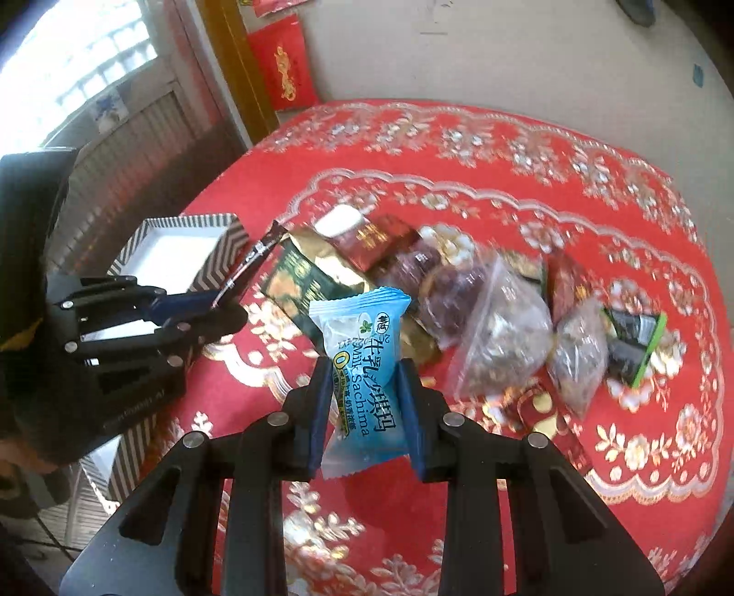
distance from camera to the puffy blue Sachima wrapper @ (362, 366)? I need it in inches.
Depth: 4.3 inches.
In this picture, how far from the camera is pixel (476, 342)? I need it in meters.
0.165 meters or so.
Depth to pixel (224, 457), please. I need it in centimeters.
About 6.4 centimeters from the camera.
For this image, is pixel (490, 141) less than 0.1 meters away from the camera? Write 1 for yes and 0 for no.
0
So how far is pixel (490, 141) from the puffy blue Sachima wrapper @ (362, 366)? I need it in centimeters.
My estimate is 39.9 centimeters.
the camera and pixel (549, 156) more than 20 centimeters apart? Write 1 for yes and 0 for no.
1
